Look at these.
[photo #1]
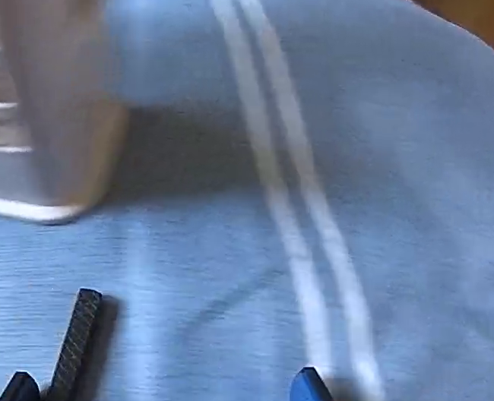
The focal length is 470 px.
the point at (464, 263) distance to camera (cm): 15.4
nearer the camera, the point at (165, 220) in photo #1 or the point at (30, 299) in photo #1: point at (30, 299) in photo #1
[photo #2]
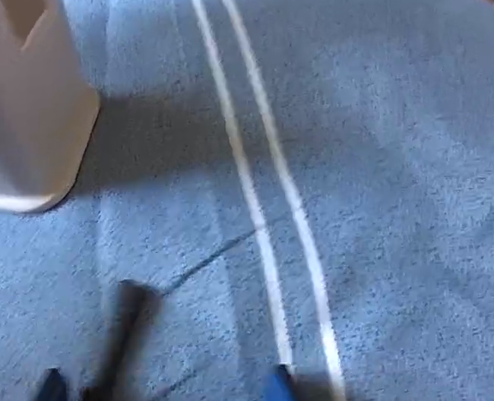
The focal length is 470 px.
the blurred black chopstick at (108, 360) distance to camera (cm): 12.8
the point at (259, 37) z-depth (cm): 19.9
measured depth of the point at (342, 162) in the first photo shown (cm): 17.0
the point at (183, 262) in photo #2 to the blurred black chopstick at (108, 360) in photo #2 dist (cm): 3.9
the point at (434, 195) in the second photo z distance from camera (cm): 16.1
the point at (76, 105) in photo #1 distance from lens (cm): 12.5
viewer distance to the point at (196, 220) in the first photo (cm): 14.7
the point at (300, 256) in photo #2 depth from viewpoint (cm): 14.7
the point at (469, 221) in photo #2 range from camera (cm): 15.6
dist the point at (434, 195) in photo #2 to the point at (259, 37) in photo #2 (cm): 10.0
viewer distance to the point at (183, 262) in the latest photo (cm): 14.6
